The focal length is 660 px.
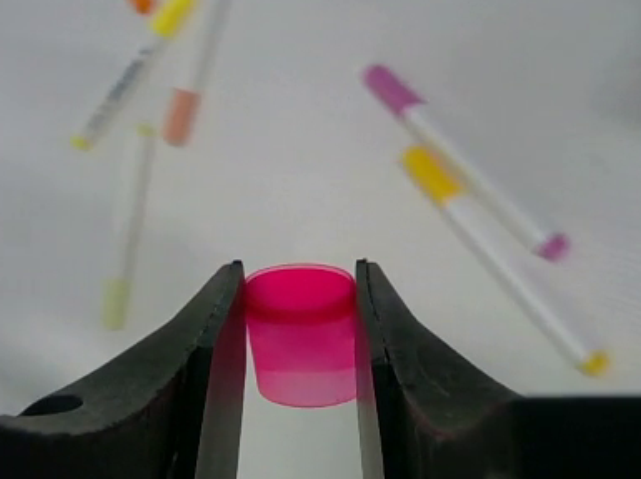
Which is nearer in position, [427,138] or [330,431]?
[427,138]

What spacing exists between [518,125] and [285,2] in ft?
0.473

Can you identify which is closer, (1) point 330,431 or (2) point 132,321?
(1) point 330,431

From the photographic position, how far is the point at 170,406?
77 mm

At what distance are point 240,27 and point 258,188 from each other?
9.2cm

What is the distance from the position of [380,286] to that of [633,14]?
0.204m

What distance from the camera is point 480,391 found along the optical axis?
0.258 feet

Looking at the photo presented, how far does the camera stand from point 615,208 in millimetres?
263

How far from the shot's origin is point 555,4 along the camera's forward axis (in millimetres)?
276

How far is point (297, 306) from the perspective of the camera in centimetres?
14.2

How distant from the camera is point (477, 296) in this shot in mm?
290

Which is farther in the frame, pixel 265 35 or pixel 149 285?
pixel 149 285

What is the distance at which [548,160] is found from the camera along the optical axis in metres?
0.276

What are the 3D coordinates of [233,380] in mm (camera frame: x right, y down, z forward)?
(-15, 25, 118)

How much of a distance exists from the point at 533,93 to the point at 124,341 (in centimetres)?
26.7

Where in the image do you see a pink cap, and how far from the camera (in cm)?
[302, 341], 14.5 cm

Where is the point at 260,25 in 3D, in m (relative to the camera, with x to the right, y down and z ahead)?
(-0.033, -0.116, 0.351)

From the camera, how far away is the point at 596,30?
10.52 inches
